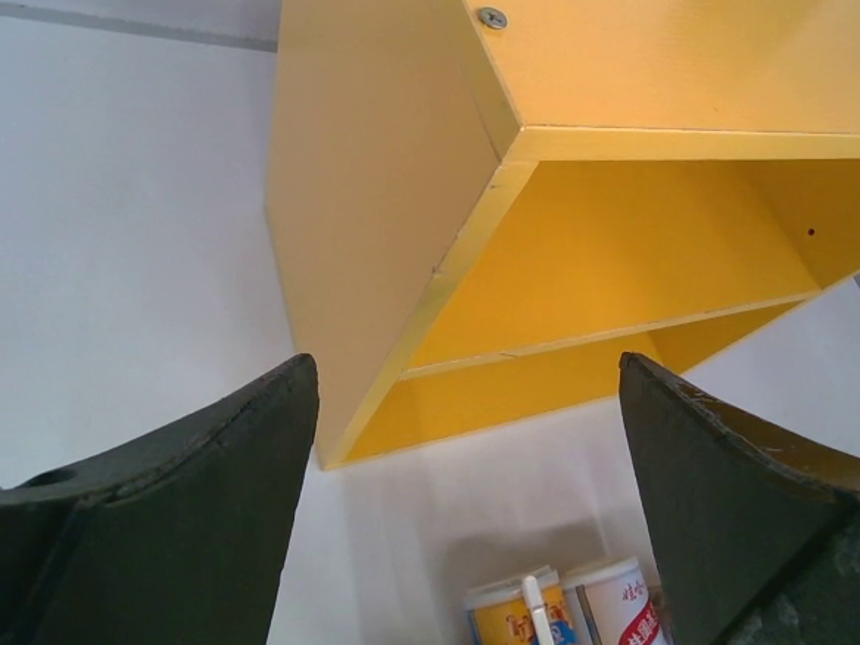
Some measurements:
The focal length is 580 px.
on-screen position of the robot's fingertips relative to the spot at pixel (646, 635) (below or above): Above
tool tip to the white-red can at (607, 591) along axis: 1.1 cm
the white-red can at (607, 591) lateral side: Right
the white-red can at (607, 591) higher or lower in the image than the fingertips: Lower
